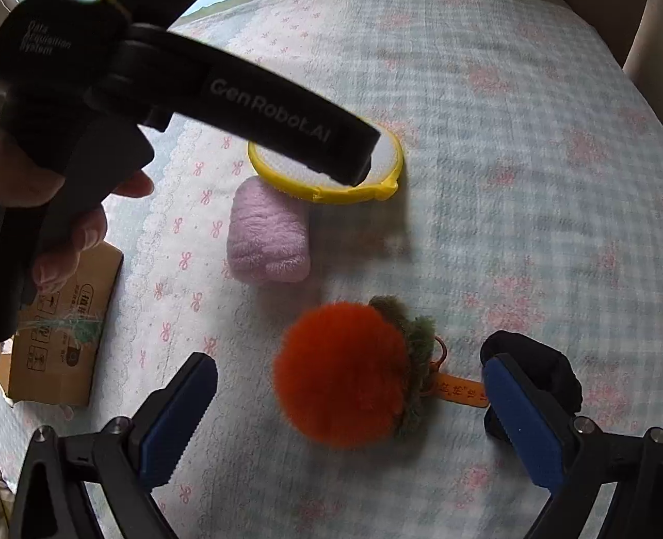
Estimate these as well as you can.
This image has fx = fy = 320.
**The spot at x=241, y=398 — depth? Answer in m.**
0.198

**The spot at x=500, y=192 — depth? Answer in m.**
0.195

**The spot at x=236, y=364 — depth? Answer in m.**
0.207

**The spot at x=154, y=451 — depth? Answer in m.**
0.067

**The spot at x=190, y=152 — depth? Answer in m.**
0.294

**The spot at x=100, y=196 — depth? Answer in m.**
0.094

